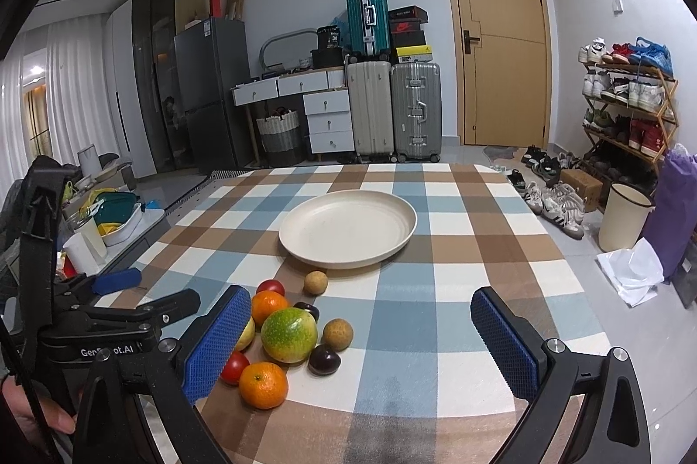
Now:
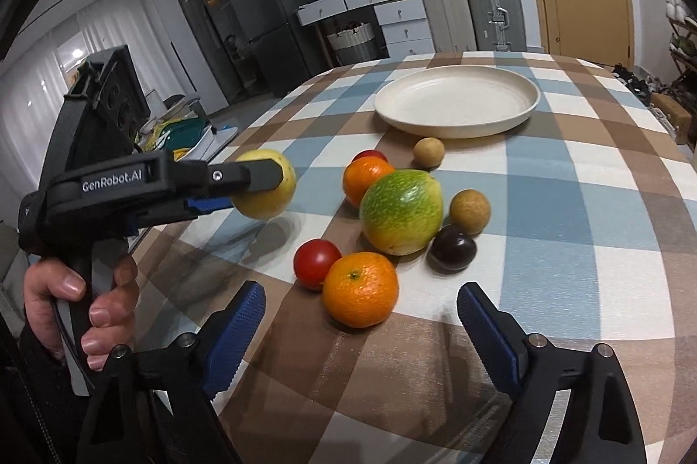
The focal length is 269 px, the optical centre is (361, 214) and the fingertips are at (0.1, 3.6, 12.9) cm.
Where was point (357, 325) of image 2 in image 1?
[263, 408]
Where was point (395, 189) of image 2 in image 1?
[282, 324]
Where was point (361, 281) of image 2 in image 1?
[262, 382]
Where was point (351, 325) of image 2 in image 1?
[259, 407]
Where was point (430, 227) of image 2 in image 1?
[306, 348]
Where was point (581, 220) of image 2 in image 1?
[431, 333]
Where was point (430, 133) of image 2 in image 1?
[319, 265]
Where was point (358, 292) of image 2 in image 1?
[261, 388]
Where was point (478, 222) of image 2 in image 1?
[341, 343]
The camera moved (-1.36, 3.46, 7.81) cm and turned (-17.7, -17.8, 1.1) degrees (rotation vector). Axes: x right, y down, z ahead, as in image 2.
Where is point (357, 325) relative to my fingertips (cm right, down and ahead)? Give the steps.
In image 1: (263, 408)
Lens distortion: too large to triangulate
Depth ≈ 12.4 cm
Right of the camera ≈ -0.2 cm
Down from the camera ≈ 5.5 cm
From the fingertips = (right, down, depth) - fingertips = (-0.2, 5.5, 12.4) - (0.1, 3.6, 12.9) = (-0.3, 1.9, -0.5) cm
Would the fingertips close on that exact spot? maybe
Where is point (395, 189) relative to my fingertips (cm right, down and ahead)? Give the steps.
In image 1: (282, 324)
Lens distortion: too large to triangulate
Depth ≈ 13.6 cm
Right of the camera = (x - centre x) * depth / focal length = (395 - 361) * 13.6 / 269 = 1.7 cm
Down from the camera = (y - centre y) * depth / focal length = (189 - 214) * 13.6 / 269 = -1.3 cm
From the fingertips = (right, down, depth) - fingertips = (1.7, -1.3, 13.6) - (0.1, 3.6, 12.9) = (1.6, -4.9, 0.7) cm
Would the fingertips close on that exact spot? no
